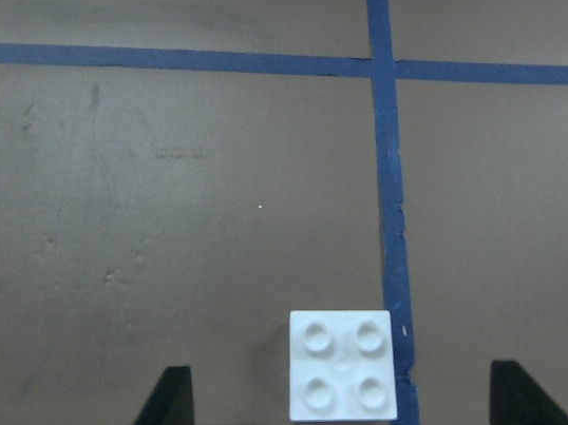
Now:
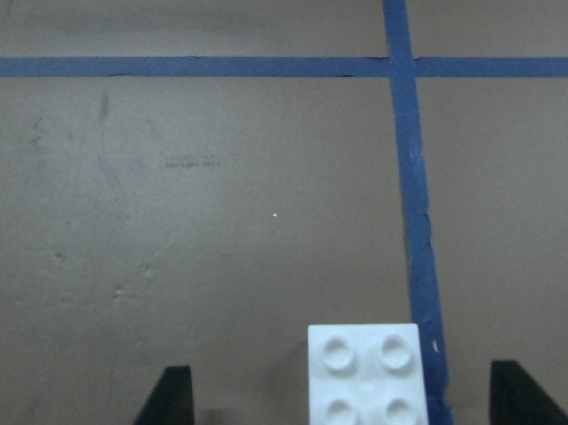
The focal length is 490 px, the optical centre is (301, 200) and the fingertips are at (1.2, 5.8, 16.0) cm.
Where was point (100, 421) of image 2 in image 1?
[92, 395]
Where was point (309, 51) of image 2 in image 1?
[296, 49]
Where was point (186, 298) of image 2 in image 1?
[174, 284]
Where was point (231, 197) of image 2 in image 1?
[219, 189]
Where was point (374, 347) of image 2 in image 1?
[350, 331]
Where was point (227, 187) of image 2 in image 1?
[215, 179]
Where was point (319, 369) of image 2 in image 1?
[300, 351]
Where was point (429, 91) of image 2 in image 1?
[407, 92]
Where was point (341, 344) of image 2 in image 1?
[320, 328]
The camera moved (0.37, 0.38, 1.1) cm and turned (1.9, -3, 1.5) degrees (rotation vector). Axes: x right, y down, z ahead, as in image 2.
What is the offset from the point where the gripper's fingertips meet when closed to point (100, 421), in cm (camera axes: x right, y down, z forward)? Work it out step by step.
Same point in image 1: (92, 395)
Lens distortion: small
Corrected for the turn = (92, 395) rotated by (-1.9, 3, -1.5) degrees = (124, 415)
Parallax in x = 124 − 100 = 24 px
Pixels from centre = 124 − 301 = -177 px
Depth = (focal length × move right − pixels from centre × move ahead) / parallax = (490 × 0.37 − (-177) × 1.1) / 24 = (181.3 − (-194.7)) / 24 = 376 / 24 = 15.7 cm
Right of the camera = (x − centre x) × depth / focal length = (100 − 301) × 15.7 / 490 = -6.4 cm
Down from the camera = (y − centre y) × depth / focal length = (421 − 200) × 15.7 / 490 = 7.1 cm
From the fingertips = (right, down, depth) − fingertips = (-6.4, 7.1, 15.7) − (1.2, 5.8, 16.0) = (-7.6, 1.3, -0.3) cm
Between the fingers? no
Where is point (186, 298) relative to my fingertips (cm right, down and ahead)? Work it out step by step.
Same point in image 1: (174, 284)
Lens distortion: small
Corrected for the turn = (174, 284) rotated by (-1.9, 3, -1.5) degrees = (203, 303)
Parallax in x = 203 − 186 = 17 px
Pixels from centre = 203 − 301 = -98 px
Depth = (focal length × move right − pixels from centre × move ahead) / parallax = (490 × 0.37 − (-98) × 1.1) / 17 = (181.3 − (-107.8)) / 17 = 289.1 / 17 = 17.0 cm
Right of the camera = (x − centre x) × depth / focal length = (186 − 301) × 17.0 / 490 = -4.0 cm
Down from the camera = (y − centre y) × depth / focal length = (298 − 200) × 17.0 / 490 = 3.4 cm
From the fingertips = (right, down, depth) − fingertips = (-4.0, 3.4, 17.0) − (1.2, 5.8, 16.0) = (-5.2, -2.4, 1.0) cm
Between the fingers? no
